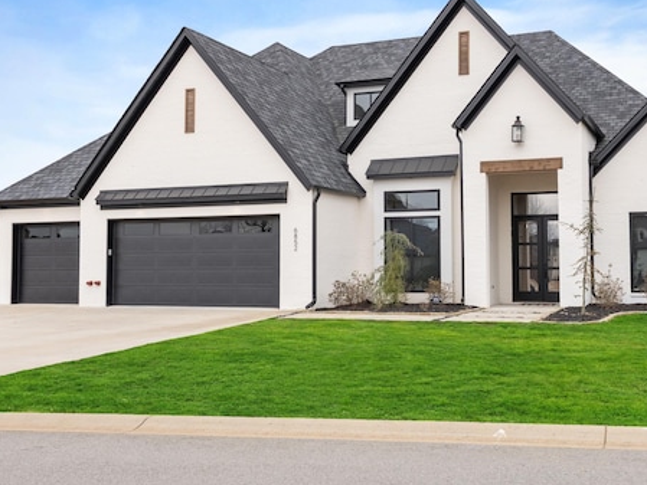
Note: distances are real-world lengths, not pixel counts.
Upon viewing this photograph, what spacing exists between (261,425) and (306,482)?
1.98m

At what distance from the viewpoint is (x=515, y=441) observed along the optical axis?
737 cm

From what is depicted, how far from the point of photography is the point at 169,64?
22.9 meters

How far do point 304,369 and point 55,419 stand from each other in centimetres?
346

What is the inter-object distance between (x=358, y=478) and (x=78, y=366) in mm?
6690

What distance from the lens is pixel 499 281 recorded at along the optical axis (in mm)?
22729

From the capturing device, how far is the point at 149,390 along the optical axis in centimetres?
999

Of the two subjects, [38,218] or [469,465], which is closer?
[469,465]

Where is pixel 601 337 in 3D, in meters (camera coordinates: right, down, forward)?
(4.70, 1.61, 14.02)

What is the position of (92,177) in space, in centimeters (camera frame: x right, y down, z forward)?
(-643, -182, 2399)

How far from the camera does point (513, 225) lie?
22.7 metres

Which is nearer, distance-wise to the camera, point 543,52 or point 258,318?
point 258,318

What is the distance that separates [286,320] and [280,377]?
7.56 metres

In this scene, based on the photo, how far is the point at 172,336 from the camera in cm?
1559

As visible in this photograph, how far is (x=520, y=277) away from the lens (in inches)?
897

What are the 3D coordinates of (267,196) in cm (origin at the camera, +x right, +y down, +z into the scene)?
(-142, -117, 2152)

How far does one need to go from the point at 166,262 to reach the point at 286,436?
15876mm

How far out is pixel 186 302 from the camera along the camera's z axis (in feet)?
75.0

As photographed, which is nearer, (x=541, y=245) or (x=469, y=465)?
(x=469, y=465)

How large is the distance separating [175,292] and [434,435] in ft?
53.1

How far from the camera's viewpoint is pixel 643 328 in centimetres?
1539

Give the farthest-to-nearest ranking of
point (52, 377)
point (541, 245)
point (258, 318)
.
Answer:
point (541, 245), point (258, 318), point (52, 377)

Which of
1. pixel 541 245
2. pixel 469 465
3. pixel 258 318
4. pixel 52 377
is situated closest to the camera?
pixel 469 465
